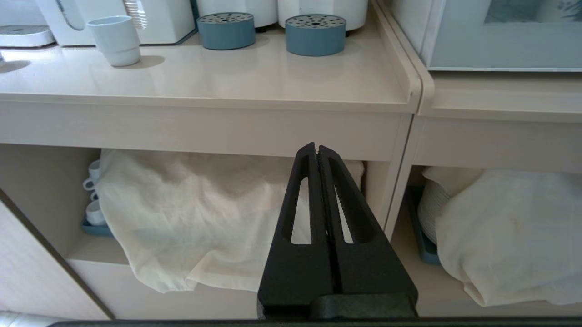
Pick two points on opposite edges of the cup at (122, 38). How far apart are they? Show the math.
Real size: about 7.4 cm
Edge pixels: (97, 47), (137, 34)
Apparent size = sqrt((137 - 97)^2 + (47 - 34)^2) = 42 px
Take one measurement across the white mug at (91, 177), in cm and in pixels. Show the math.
Real size: about 10.0 cm
Edge pixels: (87, 190), (98, 160)
Apparent size = sqrt((98 - 87)^2 + (190 - 160)^2) = 32 px
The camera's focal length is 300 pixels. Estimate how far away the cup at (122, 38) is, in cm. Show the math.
Distance = focal length * real size / apparent size = 300 * 7.4 / 42 = 52.9 cm
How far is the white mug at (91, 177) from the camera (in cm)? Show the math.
Distance = focal length * real size / apparent size = 300 * 10.0 / 32 = 93.8 cm
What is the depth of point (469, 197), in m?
0.628
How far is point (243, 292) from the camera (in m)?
0.806
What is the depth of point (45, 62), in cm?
60.5
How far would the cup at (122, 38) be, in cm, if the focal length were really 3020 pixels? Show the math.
Distance = focal length * real size / apparent size = 3020 * 7.4 / 42 = 532.1 cm
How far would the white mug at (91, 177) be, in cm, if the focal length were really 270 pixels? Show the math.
Distance = focal length * real size / apparent size = 270 * 10.0 / 32 = 84.4 cm
